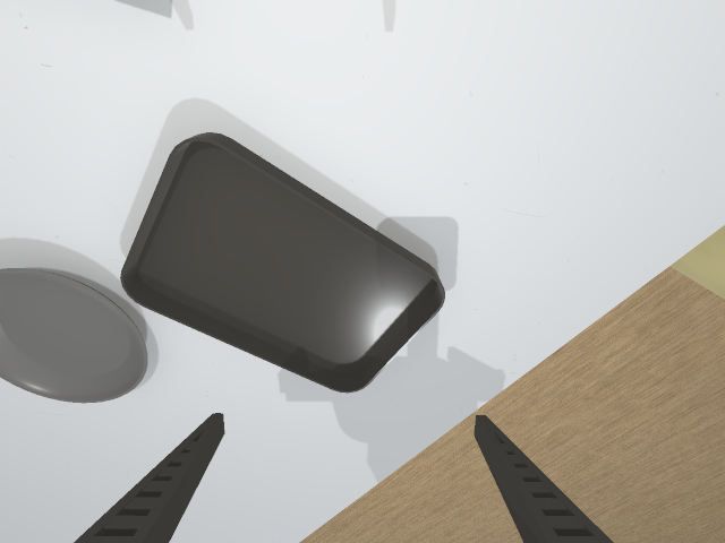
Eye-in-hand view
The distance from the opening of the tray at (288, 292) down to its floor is 1.8 centimetres.
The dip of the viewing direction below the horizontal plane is 60 degrees.
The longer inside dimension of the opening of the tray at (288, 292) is 19.9 centimetres.
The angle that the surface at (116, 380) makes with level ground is 32 degrees.
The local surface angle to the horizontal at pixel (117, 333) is 0 degrees.
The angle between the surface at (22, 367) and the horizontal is 32 degrees.
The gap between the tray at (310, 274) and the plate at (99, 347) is 1.7 centimetres.
